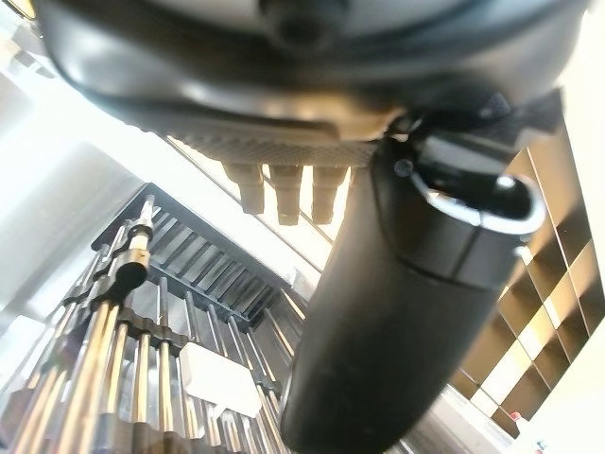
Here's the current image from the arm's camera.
From this vantage point, how far off is the surface at (x=78, y=438)? Answer in meters.
0.08 m.
How far does the surface at (x=163, y=335) sit from the surface at (x=384, y=53)? Answer in meters.
0.24 m.
Could you check which is nearer to the camera, the surface at (x=219, y=317) or the surface at (x=384, y=53)?
The surface at (x=384, y=53).
Which one is farther, camera-wise: the surface at (x=163, y=335) or the surface at (x=320, y=396)?
The surface at (x=163, y=335).
Estimate the distance from the camera to the surface at (x=214, y=414). Answer in meters.
0.19 m.
0.3 m — is the surface at (x=182, y=359) closer than that to the camera?
Yep.
